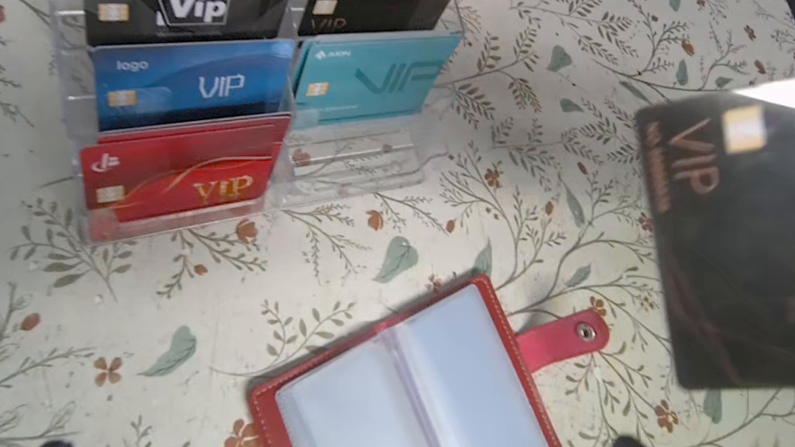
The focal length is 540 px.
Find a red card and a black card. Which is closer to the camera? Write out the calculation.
Red card: at (205, 165), depth ≈ 24.9 cm
Black card: at (762, 161), depth ≈ 15.1 cm
Comparison: 15.1 < 24.9
Closer to the camera: black card
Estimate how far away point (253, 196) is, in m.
0.279
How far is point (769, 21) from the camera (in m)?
0.584
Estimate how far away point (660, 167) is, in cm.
15.5
